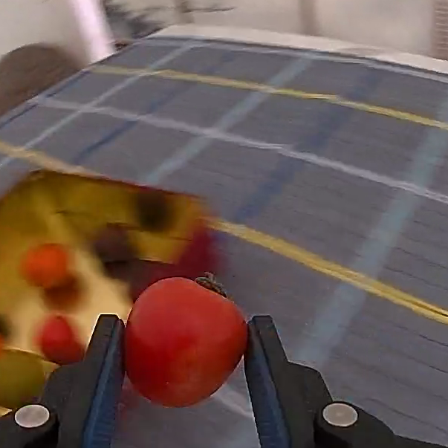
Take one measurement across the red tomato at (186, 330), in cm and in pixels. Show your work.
Physical size ≈ 3.3 cm
Opposite edges: (186, 278), (186, 406)
Size in pixels = 406 − 278 = 128 px
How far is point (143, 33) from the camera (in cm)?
172.4
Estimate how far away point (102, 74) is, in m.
0.680
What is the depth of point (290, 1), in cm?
118.8
